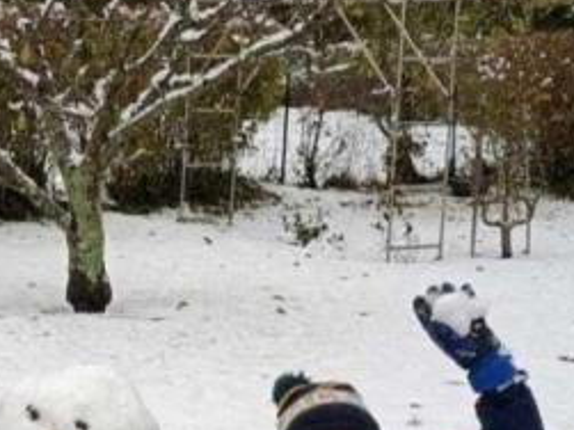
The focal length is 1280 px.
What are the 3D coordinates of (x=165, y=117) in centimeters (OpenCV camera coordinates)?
(-132, -106, 1401)

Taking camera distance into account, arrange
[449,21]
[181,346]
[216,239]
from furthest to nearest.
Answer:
[449,21] → [216,239] → [181,346]

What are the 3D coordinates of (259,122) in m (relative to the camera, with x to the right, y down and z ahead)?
(-0.34, -1.11, 15.64)

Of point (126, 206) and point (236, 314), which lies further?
point (126, 206)

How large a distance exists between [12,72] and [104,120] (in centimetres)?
65

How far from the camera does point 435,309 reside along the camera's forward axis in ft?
8.44

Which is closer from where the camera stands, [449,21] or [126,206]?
[126,206]

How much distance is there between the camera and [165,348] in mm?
7336

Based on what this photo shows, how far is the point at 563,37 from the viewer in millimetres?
17017

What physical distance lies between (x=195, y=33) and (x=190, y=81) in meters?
0.62

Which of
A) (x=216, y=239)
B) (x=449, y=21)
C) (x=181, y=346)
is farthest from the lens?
(x=449, y=21)

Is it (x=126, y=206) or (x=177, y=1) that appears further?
(x=126, y=206)

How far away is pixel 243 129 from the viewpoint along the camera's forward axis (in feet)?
50.3

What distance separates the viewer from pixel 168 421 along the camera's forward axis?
5.76 meters

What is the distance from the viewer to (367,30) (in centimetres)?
1789

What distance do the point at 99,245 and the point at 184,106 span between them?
589 cm

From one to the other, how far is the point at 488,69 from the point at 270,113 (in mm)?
2805

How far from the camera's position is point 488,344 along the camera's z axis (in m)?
2.60

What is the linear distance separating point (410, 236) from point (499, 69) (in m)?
3.81

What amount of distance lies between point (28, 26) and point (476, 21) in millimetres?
12290

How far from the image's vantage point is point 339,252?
40.9 ft

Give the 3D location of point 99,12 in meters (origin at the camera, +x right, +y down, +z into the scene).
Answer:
(-1.76, -1.90, 12.05)

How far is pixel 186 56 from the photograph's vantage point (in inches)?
371
